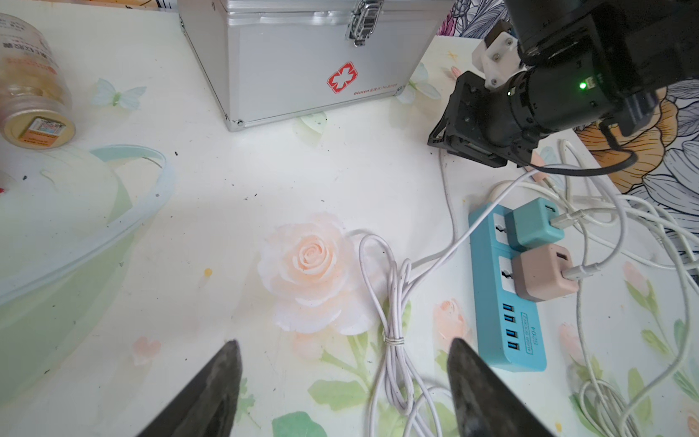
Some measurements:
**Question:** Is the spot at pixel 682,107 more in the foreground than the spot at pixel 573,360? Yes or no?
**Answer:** no

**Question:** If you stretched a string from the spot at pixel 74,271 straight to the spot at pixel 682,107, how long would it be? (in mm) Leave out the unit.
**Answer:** 820

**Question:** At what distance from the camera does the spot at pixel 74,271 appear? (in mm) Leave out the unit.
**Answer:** 207

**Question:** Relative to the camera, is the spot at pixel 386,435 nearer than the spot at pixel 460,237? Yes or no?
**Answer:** yes

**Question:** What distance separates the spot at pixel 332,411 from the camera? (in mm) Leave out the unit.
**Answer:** 228

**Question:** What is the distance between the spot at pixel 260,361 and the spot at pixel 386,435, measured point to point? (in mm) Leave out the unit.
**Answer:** 113

